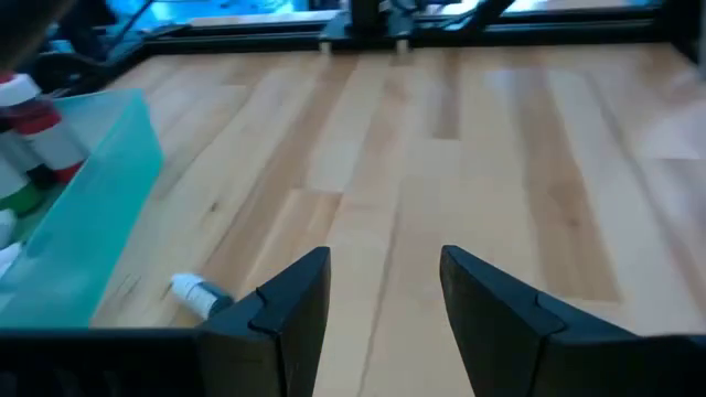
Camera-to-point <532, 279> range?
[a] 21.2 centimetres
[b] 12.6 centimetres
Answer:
[a]
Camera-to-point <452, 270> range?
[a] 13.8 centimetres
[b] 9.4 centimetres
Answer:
[b]
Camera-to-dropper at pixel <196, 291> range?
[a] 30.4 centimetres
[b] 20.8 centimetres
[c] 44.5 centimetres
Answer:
[b]
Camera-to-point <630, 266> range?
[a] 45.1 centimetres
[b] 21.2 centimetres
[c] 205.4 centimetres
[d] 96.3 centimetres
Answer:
[b]
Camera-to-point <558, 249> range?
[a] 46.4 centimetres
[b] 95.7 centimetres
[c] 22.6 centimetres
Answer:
[c]
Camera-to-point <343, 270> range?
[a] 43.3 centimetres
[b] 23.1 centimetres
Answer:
[b]
